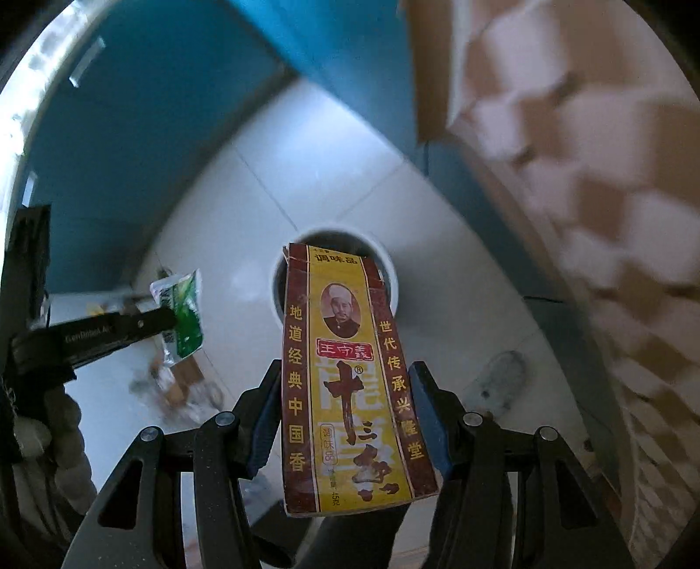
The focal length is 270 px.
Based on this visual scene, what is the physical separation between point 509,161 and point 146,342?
4.483 ft

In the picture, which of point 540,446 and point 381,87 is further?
point 381,87

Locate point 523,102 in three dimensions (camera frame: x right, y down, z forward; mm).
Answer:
(112, -124, 113)

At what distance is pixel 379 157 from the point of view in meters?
0.69

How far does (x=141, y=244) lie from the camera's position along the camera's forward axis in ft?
3.04

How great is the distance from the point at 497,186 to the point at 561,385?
679mm

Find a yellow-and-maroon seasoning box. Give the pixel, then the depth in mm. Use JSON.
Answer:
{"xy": [346, 381], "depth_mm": 107}

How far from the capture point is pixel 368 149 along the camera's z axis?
0.70 m

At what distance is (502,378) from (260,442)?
728mm

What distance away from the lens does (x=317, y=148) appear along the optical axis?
29.24 inches

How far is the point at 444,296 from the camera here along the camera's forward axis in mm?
665

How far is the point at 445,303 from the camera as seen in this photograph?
0.67m

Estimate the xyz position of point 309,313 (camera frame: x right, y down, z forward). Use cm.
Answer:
(-1.9, 0.9, 12.5)

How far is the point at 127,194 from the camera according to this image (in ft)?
2.18

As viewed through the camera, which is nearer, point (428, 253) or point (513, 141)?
point (513, 141)

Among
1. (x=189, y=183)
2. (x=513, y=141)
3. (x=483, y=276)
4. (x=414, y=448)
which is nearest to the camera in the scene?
(x=414, y=448)

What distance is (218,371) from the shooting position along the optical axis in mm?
895

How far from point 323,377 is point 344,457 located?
0.112 ft
